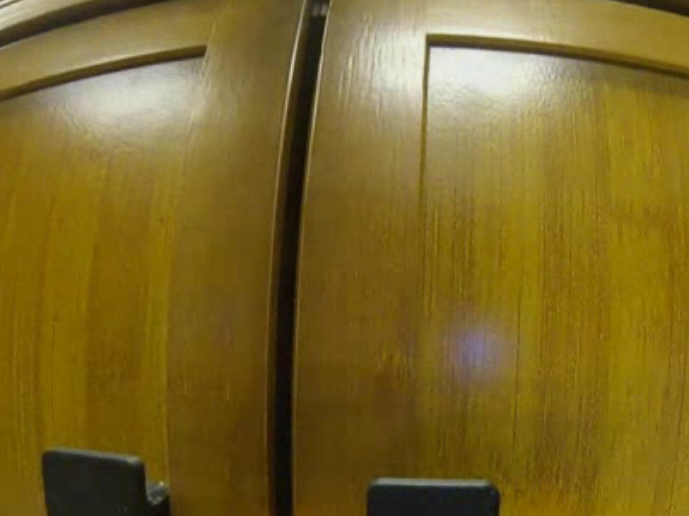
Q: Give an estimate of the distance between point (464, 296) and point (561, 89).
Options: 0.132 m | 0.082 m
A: 0.082 m
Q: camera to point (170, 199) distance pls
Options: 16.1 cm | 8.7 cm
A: 16.1 cm
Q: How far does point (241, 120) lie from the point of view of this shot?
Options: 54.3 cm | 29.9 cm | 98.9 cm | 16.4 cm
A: 16.4 cm
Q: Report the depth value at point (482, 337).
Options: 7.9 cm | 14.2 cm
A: 14.2 cm
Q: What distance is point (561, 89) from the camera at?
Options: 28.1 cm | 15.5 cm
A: 15.5 cm
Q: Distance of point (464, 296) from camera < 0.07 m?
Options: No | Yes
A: No
